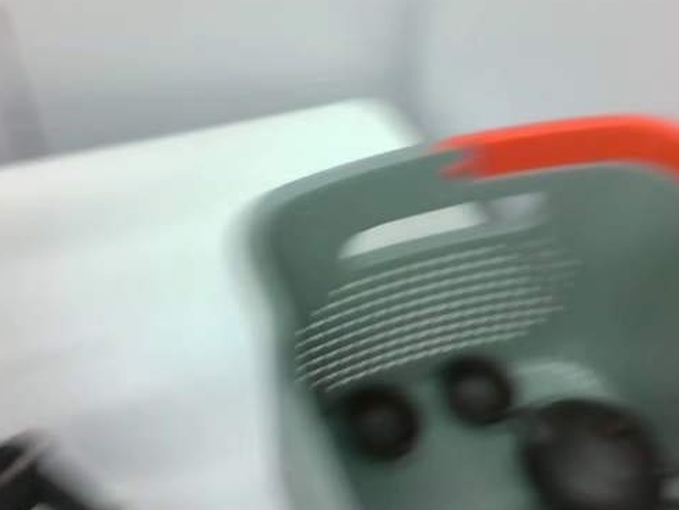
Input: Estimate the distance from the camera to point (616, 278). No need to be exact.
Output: Somewhere near 498 mm.
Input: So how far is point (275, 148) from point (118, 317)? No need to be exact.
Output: Estimated: 212 mm.
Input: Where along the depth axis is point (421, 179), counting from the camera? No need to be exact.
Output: Close to 402 mm.
